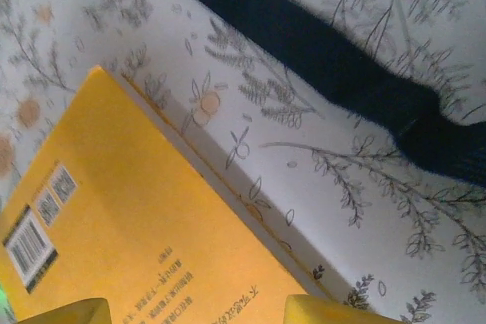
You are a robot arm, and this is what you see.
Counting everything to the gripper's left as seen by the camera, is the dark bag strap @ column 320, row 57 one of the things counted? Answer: No
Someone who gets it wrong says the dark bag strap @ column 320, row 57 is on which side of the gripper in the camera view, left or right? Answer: Left
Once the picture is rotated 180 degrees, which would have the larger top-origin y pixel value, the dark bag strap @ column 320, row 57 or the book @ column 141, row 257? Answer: The dark bag strap
